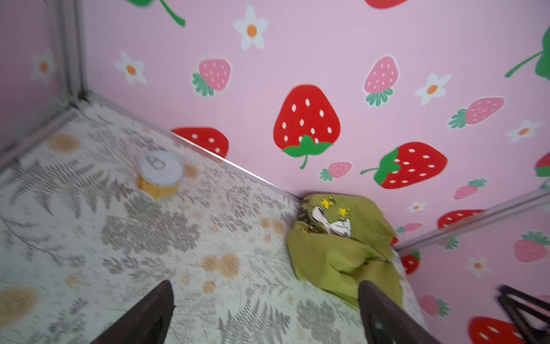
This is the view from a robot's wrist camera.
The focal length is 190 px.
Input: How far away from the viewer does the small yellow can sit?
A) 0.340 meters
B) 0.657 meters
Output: A
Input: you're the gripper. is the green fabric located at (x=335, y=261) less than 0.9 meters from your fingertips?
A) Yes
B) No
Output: A
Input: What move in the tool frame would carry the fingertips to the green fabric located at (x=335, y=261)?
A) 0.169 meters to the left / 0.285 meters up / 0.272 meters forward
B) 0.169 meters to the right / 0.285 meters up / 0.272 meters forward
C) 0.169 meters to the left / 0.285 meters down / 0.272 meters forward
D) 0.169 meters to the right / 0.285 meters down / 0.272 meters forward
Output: D
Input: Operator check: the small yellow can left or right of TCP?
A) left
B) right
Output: A
